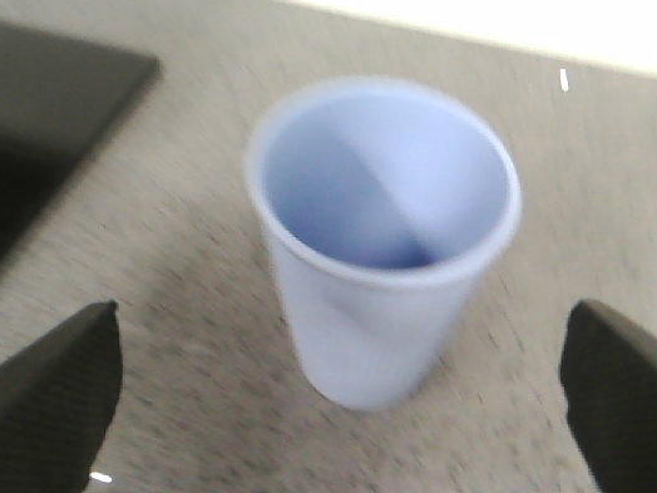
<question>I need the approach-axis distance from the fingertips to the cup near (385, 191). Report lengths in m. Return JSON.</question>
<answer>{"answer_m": 0.124}</answer>
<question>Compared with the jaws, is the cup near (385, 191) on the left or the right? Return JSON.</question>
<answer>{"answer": "right"}</answer>
